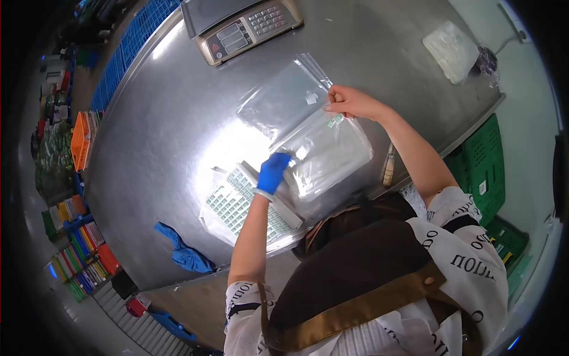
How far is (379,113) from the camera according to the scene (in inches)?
12.28

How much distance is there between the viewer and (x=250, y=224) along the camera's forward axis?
394 mm

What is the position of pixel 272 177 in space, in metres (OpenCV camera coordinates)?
(-0.040, 0.002, 0.433)

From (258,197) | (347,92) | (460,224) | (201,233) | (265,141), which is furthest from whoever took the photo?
(201,233)

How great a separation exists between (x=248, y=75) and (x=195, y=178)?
363 mm

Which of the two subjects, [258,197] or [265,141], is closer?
[258,197]

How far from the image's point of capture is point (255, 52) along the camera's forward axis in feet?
1.450

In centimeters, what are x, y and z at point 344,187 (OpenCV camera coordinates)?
(15.6, 2.9, 50.7)

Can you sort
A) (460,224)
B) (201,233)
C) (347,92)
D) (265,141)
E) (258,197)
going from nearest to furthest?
1. (460,224)
2. (347,92)
3. (258,197)
4. (265,141)
5. (201,233)

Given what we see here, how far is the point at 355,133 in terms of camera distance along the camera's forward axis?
453 mm

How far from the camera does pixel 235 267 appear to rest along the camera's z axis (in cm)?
35.2

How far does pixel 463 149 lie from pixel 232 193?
0.780 meters

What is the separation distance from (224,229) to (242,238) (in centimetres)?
22.6

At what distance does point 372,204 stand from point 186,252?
2.229 feet

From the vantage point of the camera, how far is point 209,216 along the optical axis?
0.565 m

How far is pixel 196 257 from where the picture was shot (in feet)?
1.969

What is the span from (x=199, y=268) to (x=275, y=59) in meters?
0.786

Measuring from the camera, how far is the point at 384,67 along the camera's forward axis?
399 mm

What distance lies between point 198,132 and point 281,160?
29.2 centimetres

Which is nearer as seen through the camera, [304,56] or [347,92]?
[347,92]

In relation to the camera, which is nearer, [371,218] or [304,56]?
[371,218]

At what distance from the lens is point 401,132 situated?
0.978ft

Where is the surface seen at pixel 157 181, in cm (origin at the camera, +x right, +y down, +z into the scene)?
(-49.7, 1.8, 56.1)
